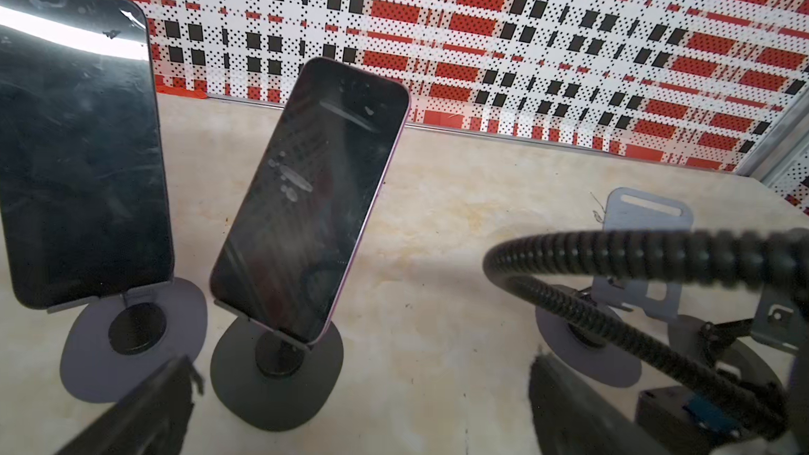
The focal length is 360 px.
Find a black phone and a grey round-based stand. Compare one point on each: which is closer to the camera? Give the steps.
Black phone: pixel (281, 267), depth: about 19.5 cm
Grey round-based stand: pixel (275, 381), depth: about 22.8 cm
Compare the depths: 19.5 < 22.8
Closer to the camera: black phone
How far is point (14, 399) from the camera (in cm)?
20.0
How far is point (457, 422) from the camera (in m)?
0.229
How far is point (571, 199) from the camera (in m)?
0.448
